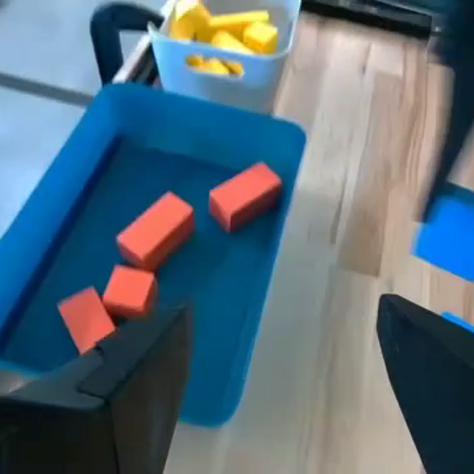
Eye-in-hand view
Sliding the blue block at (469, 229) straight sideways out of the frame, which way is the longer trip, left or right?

left

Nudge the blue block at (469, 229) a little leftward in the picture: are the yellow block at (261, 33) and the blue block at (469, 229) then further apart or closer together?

closer together

